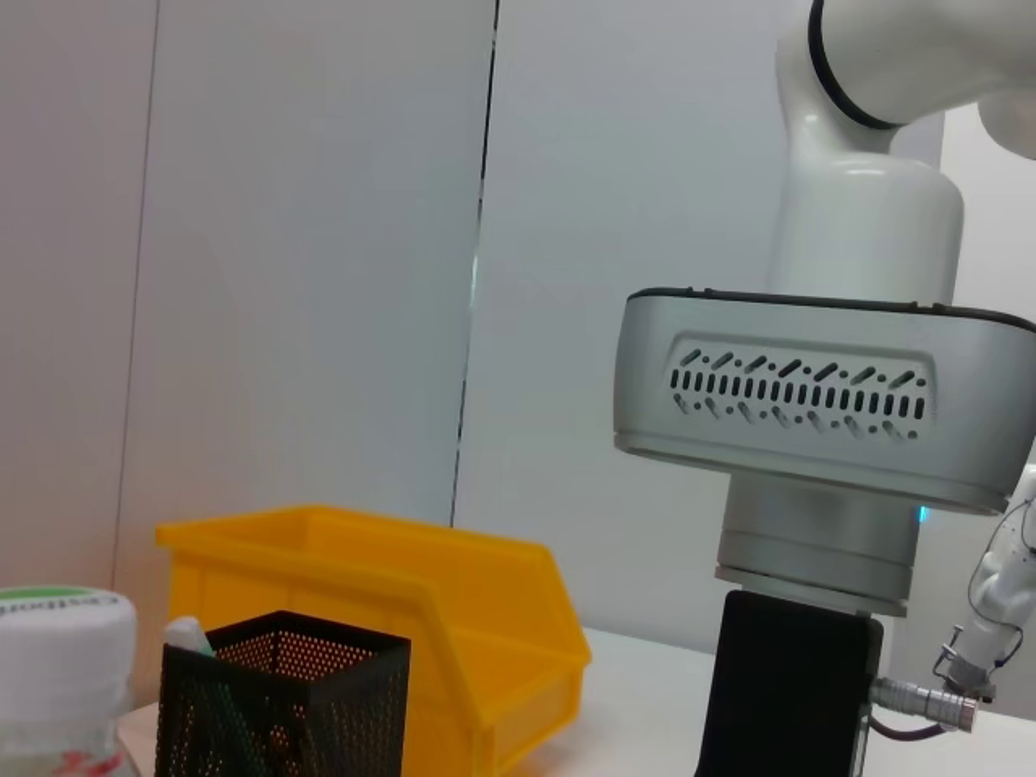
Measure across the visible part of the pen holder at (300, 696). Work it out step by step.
Actual size: about 9.6 cm
Edge pixels: (161, 694), (407, 694)
Apparent size = 407 - 161 = 246 px
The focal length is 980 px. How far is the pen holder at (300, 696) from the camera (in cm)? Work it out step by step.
Distance = focal length * actual size / apparent size = 980 * 9.6 / 246 = 38.2 cm
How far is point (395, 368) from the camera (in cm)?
84.0
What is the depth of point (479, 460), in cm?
93.5
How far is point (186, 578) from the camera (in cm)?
55.2
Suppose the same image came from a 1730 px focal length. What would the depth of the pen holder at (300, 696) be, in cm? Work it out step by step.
Distance = focal length * actual size / apparent size = 1730 * 9.6 / 246 = 67.5 cm
